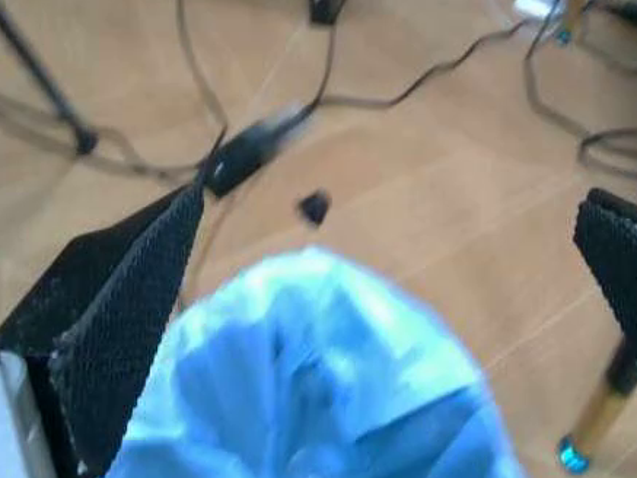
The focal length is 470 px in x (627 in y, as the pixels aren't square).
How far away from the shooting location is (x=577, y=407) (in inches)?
20.90

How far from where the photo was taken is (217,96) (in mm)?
901

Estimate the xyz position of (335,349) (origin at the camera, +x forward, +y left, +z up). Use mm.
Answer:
(320, -13, -55)

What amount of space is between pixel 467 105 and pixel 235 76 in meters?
0.46

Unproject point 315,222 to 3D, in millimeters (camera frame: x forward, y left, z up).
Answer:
(709, 2, 19)

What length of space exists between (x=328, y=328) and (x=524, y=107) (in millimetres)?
696

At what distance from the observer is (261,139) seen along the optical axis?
778mm

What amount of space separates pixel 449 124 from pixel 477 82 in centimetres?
13.3

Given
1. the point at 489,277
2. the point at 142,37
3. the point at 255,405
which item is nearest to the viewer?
the point at 255,405

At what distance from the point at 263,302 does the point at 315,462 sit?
0.395 feet

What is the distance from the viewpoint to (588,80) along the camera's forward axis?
35.34 inches

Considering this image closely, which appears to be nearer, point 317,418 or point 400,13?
point 317,418

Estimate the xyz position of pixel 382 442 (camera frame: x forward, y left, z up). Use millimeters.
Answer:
(320, -44, -102)

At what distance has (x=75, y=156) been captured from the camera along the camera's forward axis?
81.9cm

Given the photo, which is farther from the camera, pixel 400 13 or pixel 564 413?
pixel 400 13

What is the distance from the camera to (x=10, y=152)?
83.1 centimetres

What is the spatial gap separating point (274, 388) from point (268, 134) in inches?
19.46

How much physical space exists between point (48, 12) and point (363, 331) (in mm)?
1134

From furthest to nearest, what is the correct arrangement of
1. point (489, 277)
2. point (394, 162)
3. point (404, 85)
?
point (404, 85) → point (394, 162) → point (489, 277)

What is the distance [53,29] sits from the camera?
1068 millimetres

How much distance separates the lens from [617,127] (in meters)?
0.81

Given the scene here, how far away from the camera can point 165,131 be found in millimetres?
848

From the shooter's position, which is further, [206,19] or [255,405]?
[206,19]
